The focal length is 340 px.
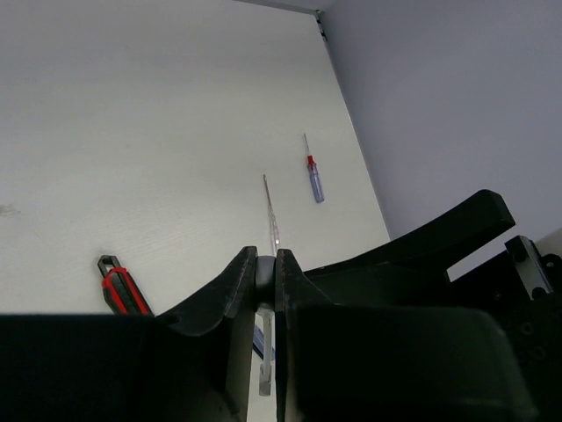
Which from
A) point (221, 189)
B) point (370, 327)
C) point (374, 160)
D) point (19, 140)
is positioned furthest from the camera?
point (374, 160)

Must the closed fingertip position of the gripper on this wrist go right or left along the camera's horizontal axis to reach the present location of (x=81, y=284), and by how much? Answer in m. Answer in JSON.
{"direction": "left", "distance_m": 0.193}

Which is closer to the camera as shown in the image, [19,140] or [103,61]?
[19,140]

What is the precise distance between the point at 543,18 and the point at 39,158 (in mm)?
716

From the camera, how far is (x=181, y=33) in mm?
480

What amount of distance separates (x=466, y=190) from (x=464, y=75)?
0.214 meters

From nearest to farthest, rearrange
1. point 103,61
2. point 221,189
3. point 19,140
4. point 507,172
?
point 19,140, point 103,61, point 221,189, point 507,172

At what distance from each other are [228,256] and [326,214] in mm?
224

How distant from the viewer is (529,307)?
0.498 ft

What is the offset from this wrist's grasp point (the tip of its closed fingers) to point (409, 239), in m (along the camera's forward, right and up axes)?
(0.033, 0.076, 0.005)

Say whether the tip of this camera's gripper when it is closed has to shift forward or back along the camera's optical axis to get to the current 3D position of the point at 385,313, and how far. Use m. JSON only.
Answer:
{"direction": "back", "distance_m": 0.115}

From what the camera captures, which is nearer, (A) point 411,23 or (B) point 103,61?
(B) point 103,61

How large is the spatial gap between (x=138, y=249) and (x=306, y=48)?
51.2 centimetres

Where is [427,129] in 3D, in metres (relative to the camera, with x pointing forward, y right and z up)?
(0.684, 0.300, 0.173)

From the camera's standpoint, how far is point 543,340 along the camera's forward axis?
0.142 meters

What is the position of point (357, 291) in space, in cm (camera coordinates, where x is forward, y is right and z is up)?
(18.0, 4.2, -3.9)

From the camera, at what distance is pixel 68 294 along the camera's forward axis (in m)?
0.335

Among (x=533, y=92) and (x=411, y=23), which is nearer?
(x=533, y=92)

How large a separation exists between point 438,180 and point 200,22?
0.529 m

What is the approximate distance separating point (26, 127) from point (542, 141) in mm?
730

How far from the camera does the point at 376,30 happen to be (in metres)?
0.693

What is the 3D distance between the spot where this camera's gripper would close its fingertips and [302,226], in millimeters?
424

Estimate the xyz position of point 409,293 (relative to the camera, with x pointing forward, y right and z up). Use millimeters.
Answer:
(179, 69, -40)

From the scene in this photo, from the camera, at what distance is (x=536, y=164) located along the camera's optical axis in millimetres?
582

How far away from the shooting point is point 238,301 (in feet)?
0.294

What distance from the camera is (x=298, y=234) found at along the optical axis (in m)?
0.560

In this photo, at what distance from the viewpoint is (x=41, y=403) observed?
2.8cm
